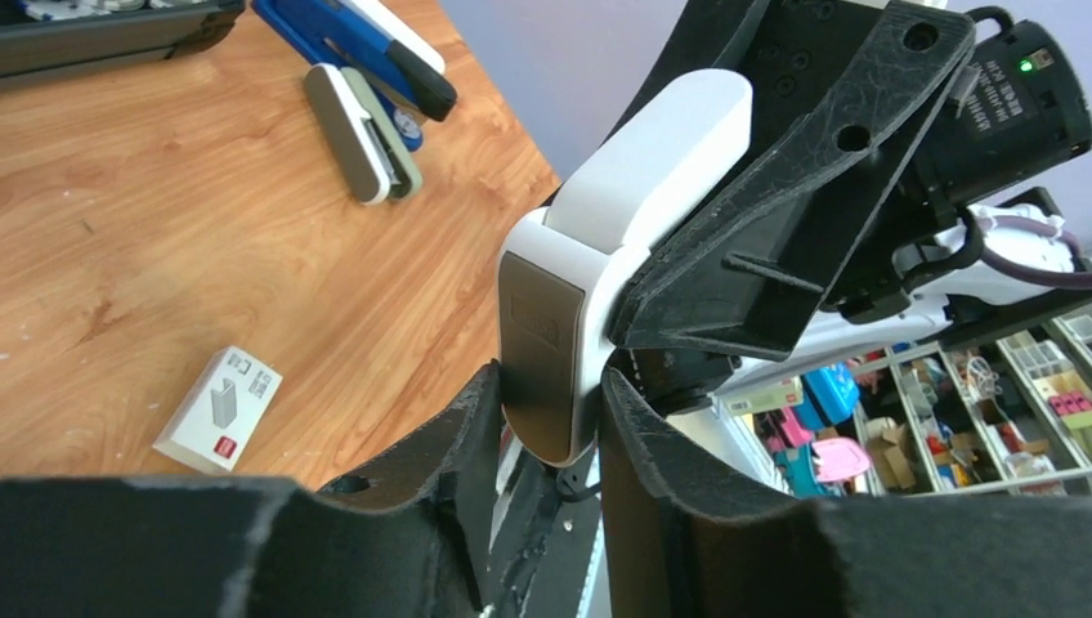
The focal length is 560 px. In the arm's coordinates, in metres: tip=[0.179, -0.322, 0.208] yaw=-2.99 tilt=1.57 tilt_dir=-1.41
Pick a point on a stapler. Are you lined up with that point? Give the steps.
Stapler: pixel (374, 157)
Going straight down, the gripper lands at: (550, 379)
Error right in the picture ≈ -0.004 m
Error up in the picture ≈ 0.250 m
Picture right, in the arm's axes = (cos(yaw), sin(yaw)) = (cos(-2.99), sin(-2.99)) = (-0.989, -0.151)
Picture up, in the arm's axes = (-sin(yaw), cos(yaw)) = (0.151, -0.989)
Move = error right × picture right + error up × picture up = -0.004 × (-0.989, -0.151) + 0.250 × (0.151, -0.989) = (0.042, -0.247) m
New position = tip + move = (0.179, -0.322) + (0.042, -0.247) = (0.221, -0.569) m
Distance to move = √(0.042² + (-0.247)²) = 0.251 m
Lined up (within 0.02 m)? 0.251 ≥ 0.02, so no
